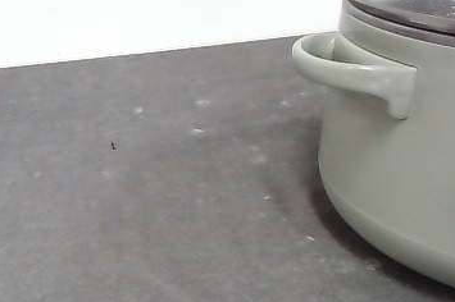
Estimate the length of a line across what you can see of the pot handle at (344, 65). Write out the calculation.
True size ≈ 6.4 cm
Edge pixels: (294, 43), (412, 96)
Size in the image = √((412 − 294)² + (96 − 43)²) = 129 px
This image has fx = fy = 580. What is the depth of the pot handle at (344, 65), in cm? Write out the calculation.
Depth = focal length × true size / size in the image = 580 × 6.4 / 129 = 28.8 cm
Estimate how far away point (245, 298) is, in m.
0.33
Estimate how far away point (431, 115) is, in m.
0.26
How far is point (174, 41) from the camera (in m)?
0.76
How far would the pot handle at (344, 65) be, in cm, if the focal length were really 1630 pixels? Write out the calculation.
Depth = focal length × true size / size in the image = 1630 × 6.4 / 129 = 80.9 cm
